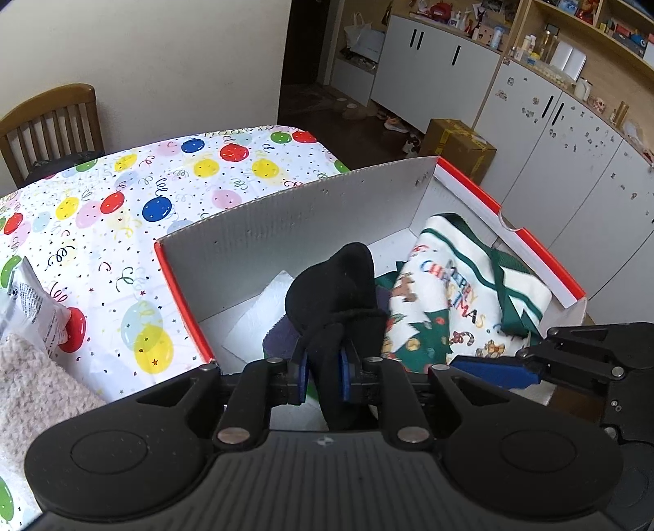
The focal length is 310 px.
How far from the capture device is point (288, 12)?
829 millimetres

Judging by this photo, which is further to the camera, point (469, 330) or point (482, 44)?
point (482, 44)

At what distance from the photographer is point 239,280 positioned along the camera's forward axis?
0.791 feet

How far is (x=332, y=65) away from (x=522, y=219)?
7.226 feet

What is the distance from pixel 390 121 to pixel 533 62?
1.279 metres

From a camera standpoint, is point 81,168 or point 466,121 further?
point 466,121

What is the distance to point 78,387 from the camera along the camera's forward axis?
0.155 metres

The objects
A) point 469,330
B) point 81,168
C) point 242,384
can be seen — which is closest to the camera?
point 242,384

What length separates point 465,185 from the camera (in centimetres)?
27.1

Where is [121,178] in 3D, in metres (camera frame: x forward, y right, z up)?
(0.347, -0.285, 0.131)

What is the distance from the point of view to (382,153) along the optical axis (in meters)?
1.978

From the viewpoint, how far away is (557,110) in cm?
106.9

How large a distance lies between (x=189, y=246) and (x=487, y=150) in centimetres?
174.2

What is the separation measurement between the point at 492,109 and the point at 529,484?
6.350ft

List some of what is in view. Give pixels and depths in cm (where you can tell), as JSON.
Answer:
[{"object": "black cloth", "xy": [333, 292], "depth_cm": 16.3}, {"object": "cardboard box", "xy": [458, 147], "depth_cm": 145.8}, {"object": "fluffy pale cloth", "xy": [29, 388]}, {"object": "red-rimmed box", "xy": [286, 217], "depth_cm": 22.4}, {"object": "balloon-print cover", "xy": [123, 213], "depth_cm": 31.1}, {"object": "plastic packet", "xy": [29, 302]}]

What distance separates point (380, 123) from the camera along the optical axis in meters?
2.314

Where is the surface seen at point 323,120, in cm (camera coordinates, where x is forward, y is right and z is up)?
(218.2, -0.2, 117.9)

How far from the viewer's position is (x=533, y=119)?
3.986 ft
